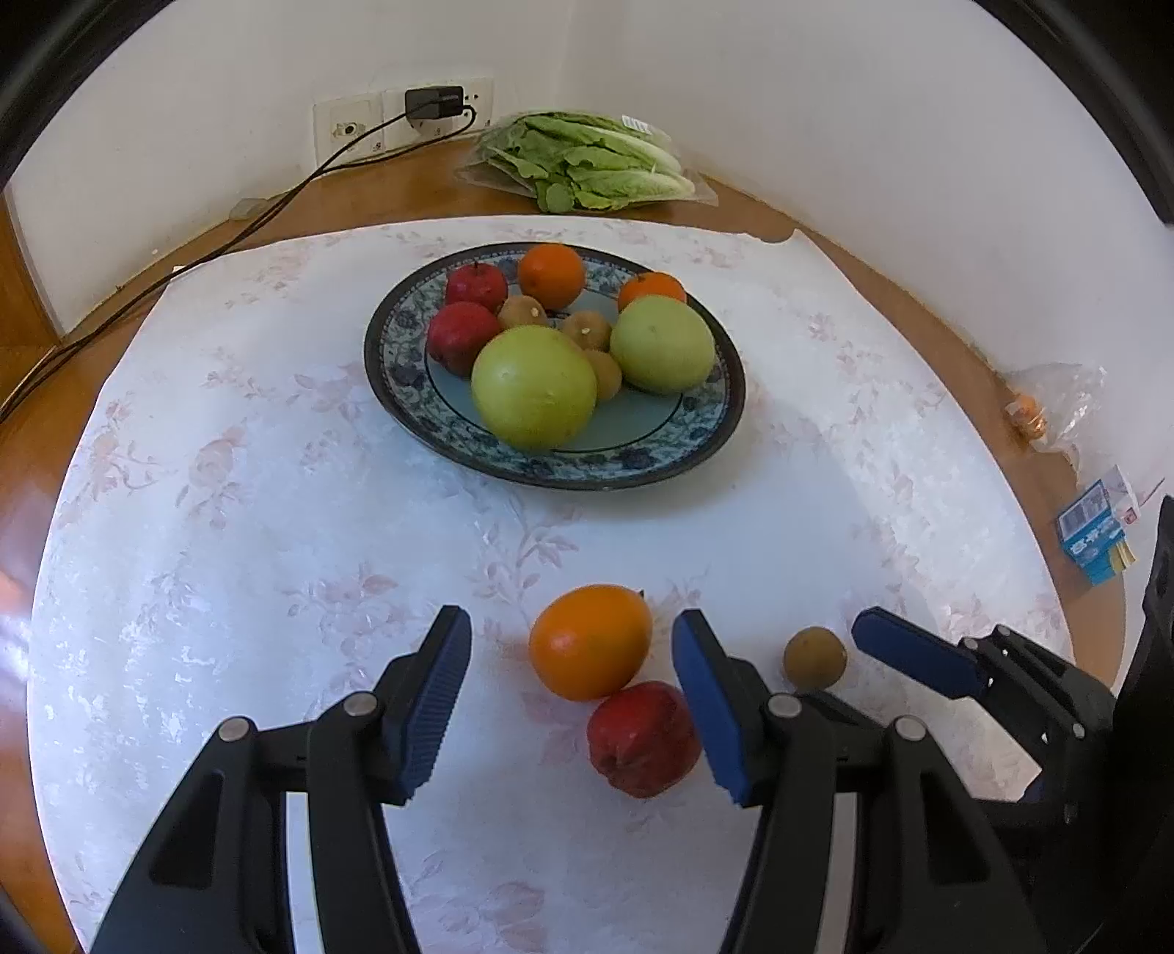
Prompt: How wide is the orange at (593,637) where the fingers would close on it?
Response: 3.6 cm.

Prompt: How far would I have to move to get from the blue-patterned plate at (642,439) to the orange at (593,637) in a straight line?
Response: 9.5 cm.

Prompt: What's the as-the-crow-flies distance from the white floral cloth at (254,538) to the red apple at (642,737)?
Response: 14.7 cm.

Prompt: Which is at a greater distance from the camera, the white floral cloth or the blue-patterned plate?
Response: The blue-patterned plate.

